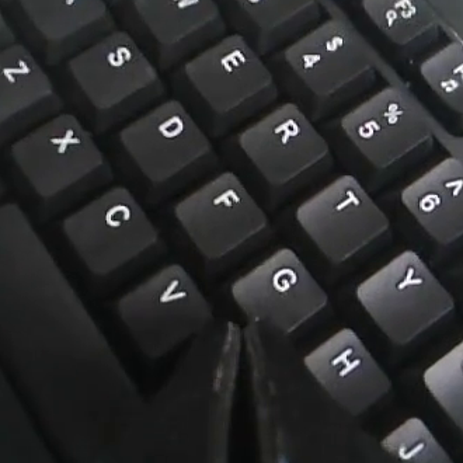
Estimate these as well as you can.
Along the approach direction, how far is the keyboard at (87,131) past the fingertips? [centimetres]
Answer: The keyboard at (87,131) is 3.6cm ahead.
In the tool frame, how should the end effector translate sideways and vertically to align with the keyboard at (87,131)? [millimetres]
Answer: Move 30mm to the left and 41mm up.
